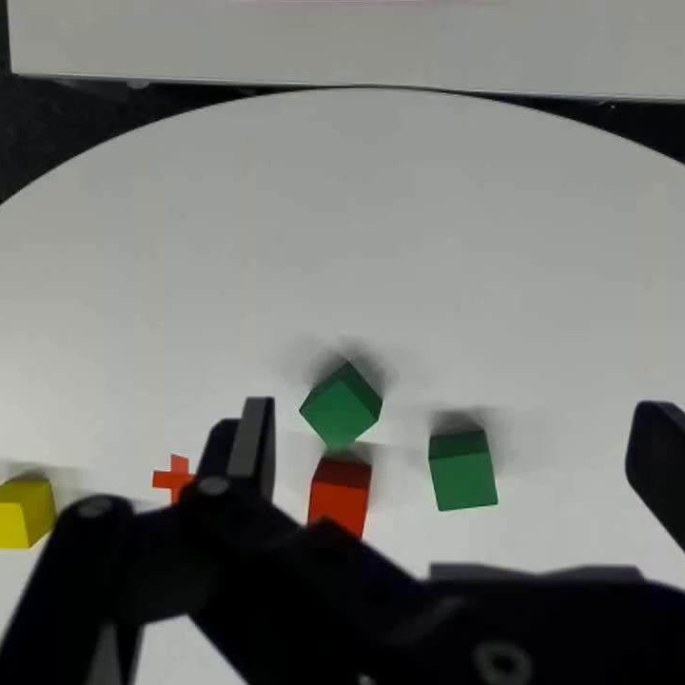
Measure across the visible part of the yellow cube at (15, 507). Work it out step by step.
Actual size ≈ 6.7 cm
Edges: (12, 480), (20, 548)
Apparent size = √((20 − 12)² + (548 − 480)²) = 68 px
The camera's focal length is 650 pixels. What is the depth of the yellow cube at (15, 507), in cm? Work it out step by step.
Depth = focal length × actual size / apparent size = 650 × 6.7 / 68 = 64.0 cm
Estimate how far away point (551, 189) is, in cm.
52.2
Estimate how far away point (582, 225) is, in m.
0.524
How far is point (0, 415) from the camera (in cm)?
66.0
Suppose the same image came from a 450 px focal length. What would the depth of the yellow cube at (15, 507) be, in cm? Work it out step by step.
Depth = focal length × actual size / apparent size = 450 × 6.7 / 68 = 44.3 cm
